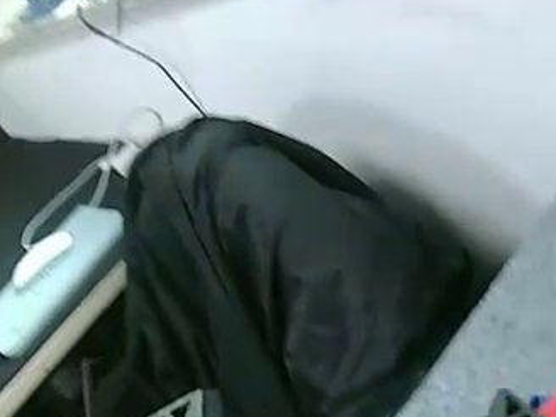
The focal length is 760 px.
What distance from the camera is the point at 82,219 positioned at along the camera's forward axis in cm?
131.1

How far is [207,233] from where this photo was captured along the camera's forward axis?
2.569 ft

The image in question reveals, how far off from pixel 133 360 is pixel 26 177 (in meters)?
0.868

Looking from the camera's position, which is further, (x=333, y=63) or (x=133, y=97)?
(x=133, y=97)

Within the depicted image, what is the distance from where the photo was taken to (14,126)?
6.617 feet

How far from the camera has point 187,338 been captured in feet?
2.922

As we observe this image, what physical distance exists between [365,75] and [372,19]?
0.082 meters

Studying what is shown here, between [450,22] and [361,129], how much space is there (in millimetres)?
230

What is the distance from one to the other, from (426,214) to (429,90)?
0.726 feet

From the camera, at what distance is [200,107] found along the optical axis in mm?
1145

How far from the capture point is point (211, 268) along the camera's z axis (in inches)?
31.13

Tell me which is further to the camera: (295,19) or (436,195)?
(436,195)

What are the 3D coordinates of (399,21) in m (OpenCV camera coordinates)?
(0.111, -0.171, 0.725)

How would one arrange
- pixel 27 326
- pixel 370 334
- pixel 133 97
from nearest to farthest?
pixel 370 334
pixel 27 326
pixel 133 97

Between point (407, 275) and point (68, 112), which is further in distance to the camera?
point (68, 112)

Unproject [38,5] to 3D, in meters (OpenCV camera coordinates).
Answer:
(-0.364, -0.305, 1.194)

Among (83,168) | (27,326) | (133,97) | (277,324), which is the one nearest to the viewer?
(277,324)

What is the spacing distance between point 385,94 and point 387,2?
12.5cm

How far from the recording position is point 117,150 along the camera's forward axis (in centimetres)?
148.3

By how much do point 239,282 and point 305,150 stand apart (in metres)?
0.158

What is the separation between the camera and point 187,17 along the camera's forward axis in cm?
96.4

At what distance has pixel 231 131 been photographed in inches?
31.04

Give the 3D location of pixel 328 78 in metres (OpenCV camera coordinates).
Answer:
(0.056, -0.143, 0.870)
